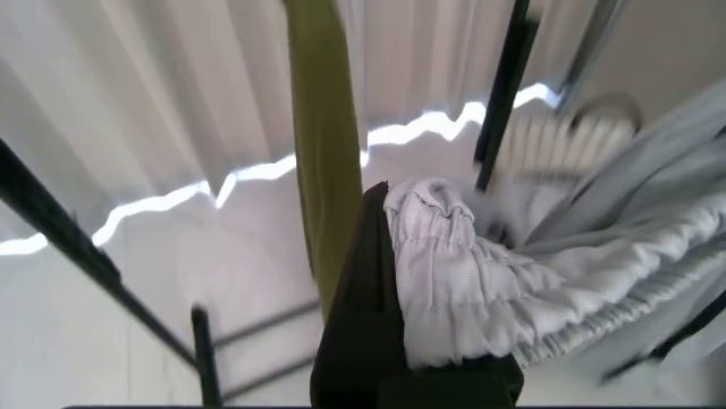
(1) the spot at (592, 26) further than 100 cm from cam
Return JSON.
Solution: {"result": true}
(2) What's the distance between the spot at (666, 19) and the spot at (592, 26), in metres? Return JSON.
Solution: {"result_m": 0.346}
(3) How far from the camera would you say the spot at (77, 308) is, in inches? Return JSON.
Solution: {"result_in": 41.0}
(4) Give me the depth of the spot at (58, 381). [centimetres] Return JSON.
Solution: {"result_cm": 91.3}
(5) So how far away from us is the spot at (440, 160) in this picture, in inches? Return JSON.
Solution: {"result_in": 57.2}
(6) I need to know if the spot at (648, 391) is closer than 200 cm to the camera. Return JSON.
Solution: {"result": true}
